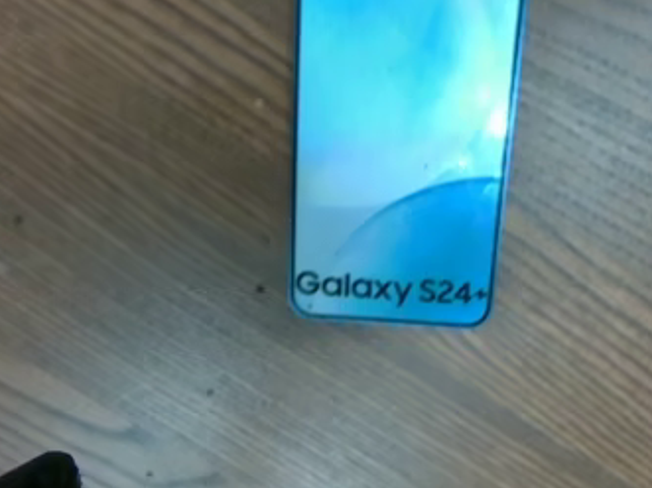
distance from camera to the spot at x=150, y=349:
26 centimeters
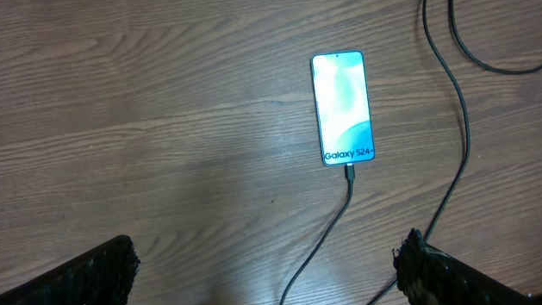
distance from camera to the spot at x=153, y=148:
39 centimeters
